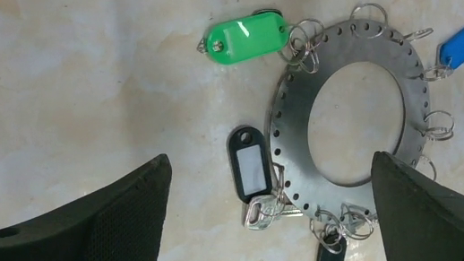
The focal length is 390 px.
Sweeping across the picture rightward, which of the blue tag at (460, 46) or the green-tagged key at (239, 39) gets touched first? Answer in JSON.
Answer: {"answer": "the green-tagged key"}
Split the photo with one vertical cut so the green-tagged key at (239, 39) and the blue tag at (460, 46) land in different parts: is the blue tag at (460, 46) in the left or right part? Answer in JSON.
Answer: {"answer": "right"}
